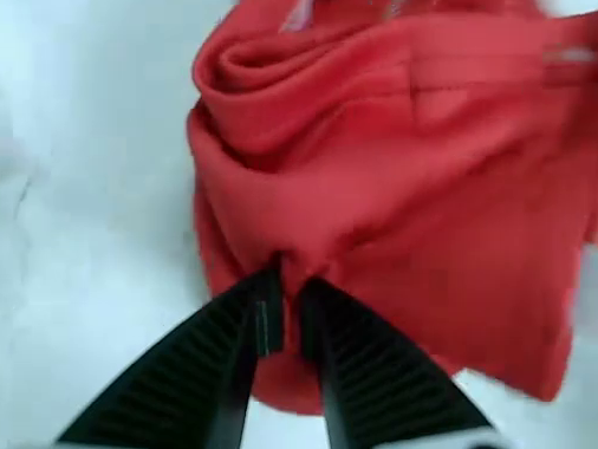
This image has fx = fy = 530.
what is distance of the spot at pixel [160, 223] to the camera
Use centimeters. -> ~23.4 centimeters
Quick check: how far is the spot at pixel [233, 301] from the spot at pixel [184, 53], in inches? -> ~5.2 inches
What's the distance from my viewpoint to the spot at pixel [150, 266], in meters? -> ~0.239 meters
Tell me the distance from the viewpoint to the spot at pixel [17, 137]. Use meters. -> ~0.220 meters
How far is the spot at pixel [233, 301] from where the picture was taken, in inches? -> ~4.7 inches
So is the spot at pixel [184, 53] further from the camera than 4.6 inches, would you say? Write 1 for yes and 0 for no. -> 1
